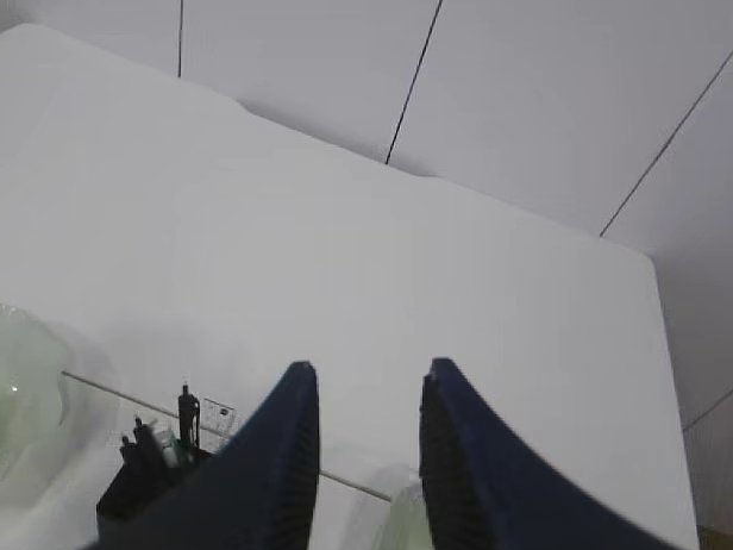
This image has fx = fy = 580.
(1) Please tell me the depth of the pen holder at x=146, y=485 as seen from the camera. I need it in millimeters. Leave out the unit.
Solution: 468
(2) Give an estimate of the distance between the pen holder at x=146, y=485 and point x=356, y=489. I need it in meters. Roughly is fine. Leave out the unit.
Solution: 0.21
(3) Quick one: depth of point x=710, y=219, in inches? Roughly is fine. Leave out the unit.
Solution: 36
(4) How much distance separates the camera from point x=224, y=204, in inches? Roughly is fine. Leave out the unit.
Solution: 33
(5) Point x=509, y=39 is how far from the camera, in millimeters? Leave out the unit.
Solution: 801
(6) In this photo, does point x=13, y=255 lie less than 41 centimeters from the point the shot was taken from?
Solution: No
